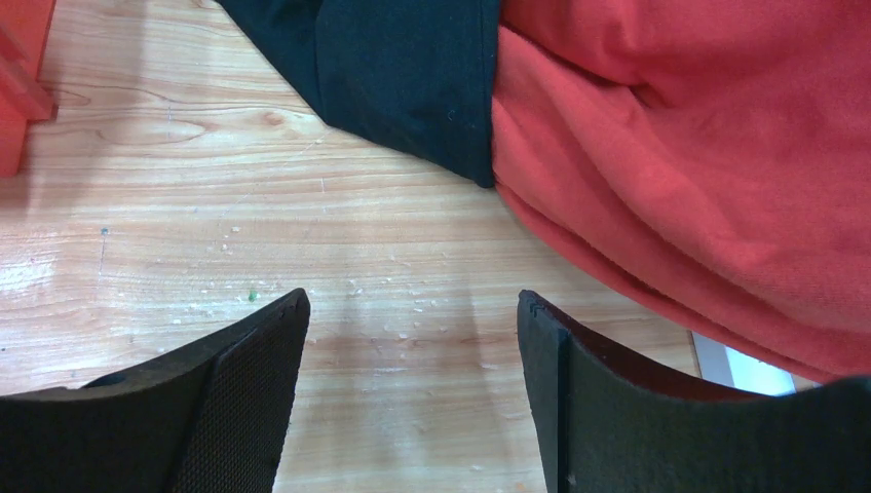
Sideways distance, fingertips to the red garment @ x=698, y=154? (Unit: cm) My estimate is 13.0 cm to the right.
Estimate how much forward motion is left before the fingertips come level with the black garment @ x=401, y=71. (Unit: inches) Approx. 3.6 in.
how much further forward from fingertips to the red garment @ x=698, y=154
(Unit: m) Roughly 0.083 m ahead of the tips.
